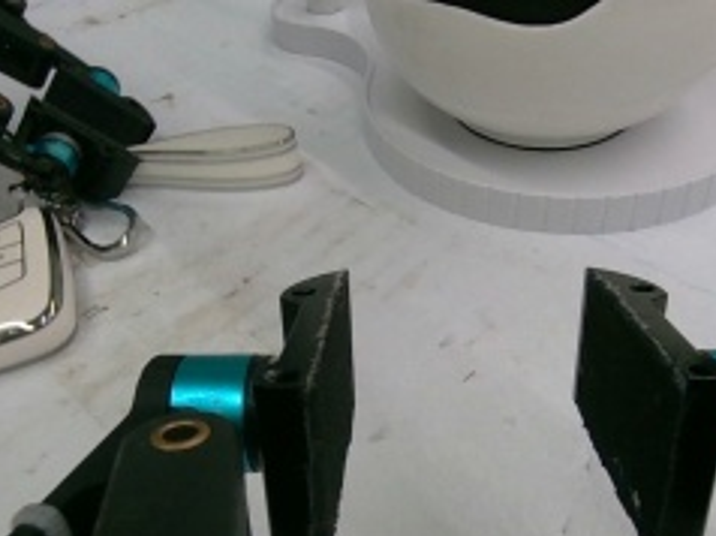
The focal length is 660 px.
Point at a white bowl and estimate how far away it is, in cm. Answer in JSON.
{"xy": [558, 82], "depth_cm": 19.7}
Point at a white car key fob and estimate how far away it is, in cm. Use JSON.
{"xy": [4, 320], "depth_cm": 19.5}
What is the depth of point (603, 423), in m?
0.109
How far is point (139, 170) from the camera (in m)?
0.265
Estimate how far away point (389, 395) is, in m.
0.187
